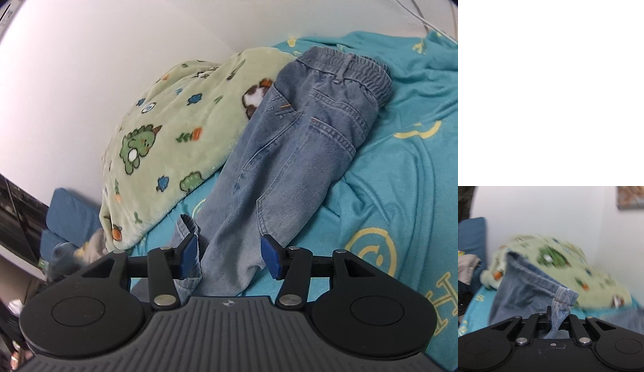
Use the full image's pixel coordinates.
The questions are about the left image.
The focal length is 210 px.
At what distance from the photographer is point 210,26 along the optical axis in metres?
0.896

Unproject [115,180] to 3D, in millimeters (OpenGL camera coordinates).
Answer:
(-420, 23, -699)

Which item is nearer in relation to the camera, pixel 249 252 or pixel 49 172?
pixel 249 252

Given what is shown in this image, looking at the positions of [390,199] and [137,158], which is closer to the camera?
[390,199]

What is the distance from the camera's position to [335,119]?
0.746 ft

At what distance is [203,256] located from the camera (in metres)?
0.293

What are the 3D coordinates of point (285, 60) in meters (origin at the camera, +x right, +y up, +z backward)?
(0.129, 0.295, -0.423)

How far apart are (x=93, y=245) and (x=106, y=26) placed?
1.190 meters

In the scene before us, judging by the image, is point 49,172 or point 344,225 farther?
point 49,172

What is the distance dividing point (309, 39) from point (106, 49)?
102.8 centimetres

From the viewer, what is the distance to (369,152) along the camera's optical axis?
0.719ft

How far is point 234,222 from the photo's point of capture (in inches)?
11.17

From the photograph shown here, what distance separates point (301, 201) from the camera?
239 millimetres

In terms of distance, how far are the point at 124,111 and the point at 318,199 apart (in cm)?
114.2

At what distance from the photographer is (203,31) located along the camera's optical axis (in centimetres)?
96.5

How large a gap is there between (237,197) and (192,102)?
0.459 m

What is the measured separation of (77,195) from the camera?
44.48 inches

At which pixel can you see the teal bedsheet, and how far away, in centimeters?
(406, 177), 16.7 centimeters
